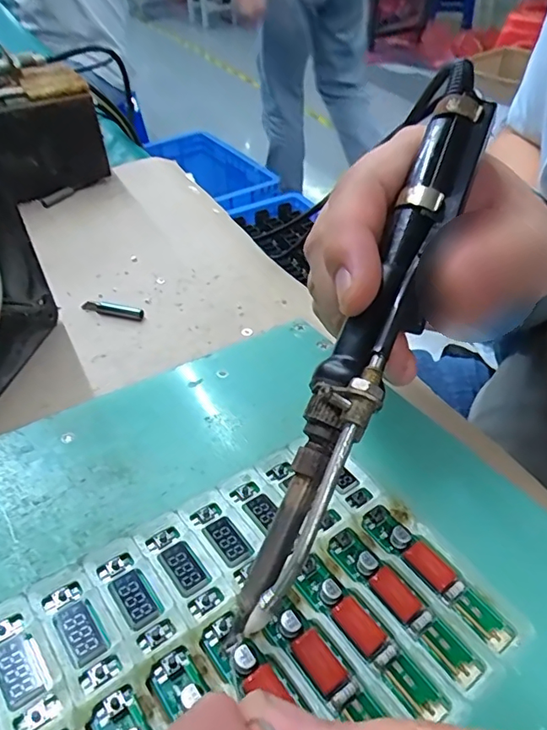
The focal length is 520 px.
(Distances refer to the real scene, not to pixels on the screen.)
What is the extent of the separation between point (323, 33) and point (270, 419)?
1.572m

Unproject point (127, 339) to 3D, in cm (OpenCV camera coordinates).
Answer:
(-8.3, -1.5, 29.6)

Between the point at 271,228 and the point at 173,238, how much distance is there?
0.842 meters

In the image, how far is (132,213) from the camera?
0.417 m

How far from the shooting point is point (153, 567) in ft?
0.542

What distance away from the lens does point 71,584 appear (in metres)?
0.160

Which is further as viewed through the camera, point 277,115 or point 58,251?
point 277,115

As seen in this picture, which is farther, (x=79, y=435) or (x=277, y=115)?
(x=277, y=115)

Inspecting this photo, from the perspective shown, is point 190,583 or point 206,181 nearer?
point 190,583

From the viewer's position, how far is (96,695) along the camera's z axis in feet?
0.449

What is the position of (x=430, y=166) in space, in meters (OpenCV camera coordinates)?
(0.054, -0.067, 0.179)

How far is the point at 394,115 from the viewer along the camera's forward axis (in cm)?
173.7

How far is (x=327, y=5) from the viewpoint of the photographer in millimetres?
1427

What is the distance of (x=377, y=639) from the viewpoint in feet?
0.506

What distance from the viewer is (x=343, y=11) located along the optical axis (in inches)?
58.75

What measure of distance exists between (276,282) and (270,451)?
152 mm

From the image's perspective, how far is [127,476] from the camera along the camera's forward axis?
18.8cm

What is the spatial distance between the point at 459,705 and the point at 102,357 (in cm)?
22.5

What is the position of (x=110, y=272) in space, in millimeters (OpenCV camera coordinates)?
(-107, -60, 343)

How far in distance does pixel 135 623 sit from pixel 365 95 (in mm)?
1788

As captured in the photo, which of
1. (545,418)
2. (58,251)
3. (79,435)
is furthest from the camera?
(58,251)

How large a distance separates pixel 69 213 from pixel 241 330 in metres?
0.215

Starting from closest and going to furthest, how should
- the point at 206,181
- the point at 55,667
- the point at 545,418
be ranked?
the point at 55,667 → the point at 545,418 → the point at 206,181
